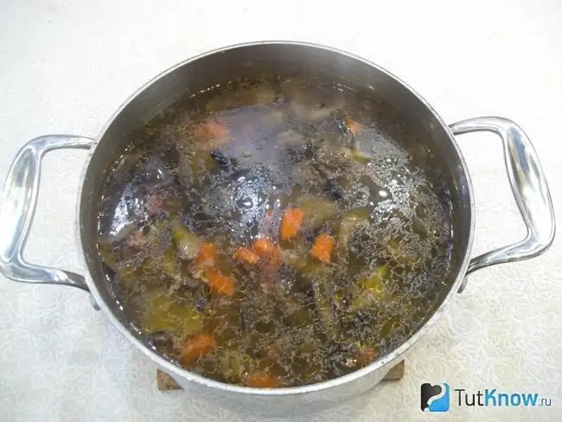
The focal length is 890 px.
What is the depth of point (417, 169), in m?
0.617
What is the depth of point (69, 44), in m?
0.800
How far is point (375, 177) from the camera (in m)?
0.612
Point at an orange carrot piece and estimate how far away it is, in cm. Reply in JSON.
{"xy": [196, 348], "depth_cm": 55.8}
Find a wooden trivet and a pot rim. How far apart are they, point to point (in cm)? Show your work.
Wooden trivet: at (172, 385), depth ≈ 62.3 cm
Pot rim: at (293, 389), depth ≈ 50.8 cm
Offset in the image plane ≈ 8.5 cm
Depth offset = 62.3 - 50.8 = 11.5 cm
Straight-line distance = √(offset in the image plane² + depth offset²) = √(8.5² + 11.5²) = 14.3 cm
